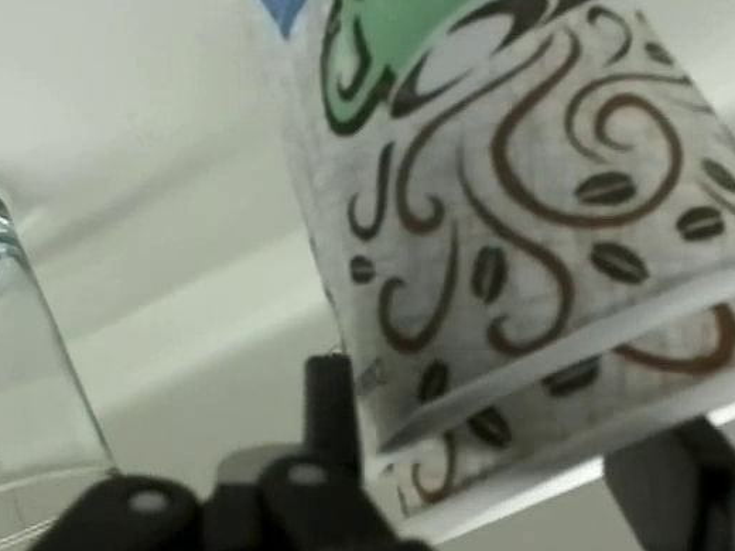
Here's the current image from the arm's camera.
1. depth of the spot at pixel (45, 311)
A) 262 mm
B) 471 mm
A)
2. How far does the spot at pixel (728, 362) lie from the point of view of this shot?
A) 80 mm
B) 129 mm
B)
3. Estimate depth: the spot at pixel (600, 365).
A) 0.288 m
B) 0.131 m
B)
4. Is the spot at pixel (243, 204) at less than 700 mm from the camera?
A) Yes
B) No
A)
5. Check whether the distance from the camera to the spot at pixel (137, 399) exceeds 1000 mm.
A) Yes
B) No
B)
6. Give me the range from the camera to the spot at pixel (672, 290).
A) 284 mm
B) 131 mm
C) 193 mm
B)
